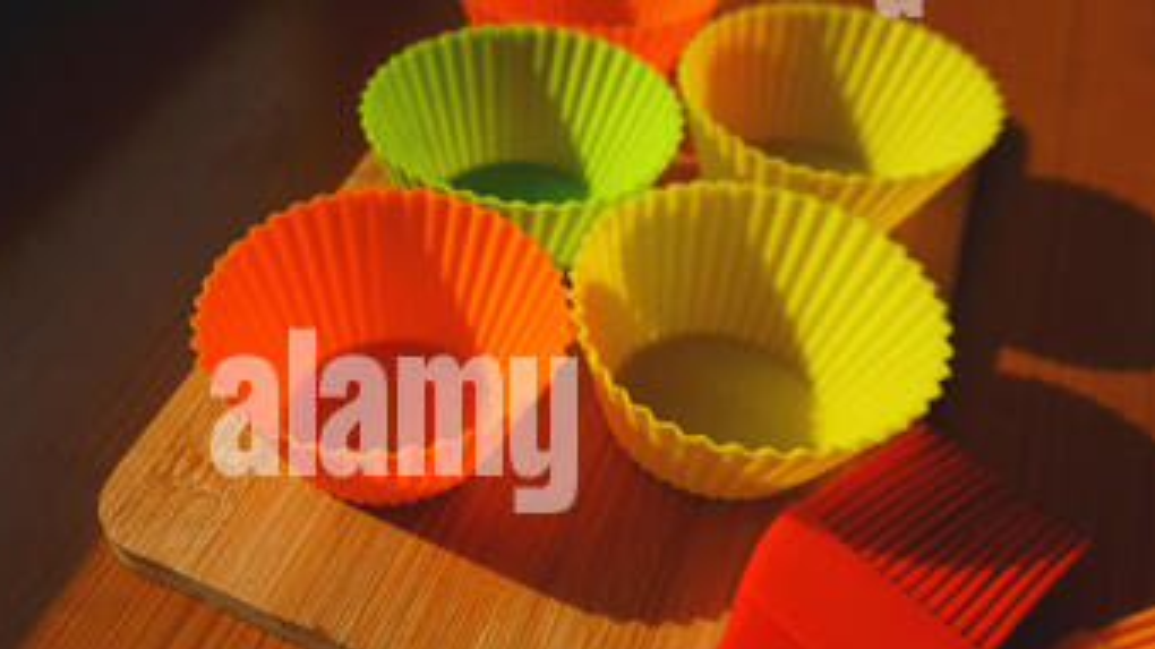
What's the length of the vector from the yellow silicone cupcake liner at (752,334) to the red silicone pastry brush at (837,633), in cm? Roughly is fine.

7 cm.

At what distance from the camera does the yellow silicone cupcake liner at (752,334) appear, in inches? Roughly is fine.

11 in.

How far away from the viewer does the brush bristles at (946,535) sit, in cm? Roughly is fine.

24 cm.

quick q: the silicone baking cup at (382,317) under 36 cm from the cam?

Yes.

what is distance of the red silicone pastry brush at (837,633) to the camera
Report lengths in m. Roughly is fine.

0.23 m.

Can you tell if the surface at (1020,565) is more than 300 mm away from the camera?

No.

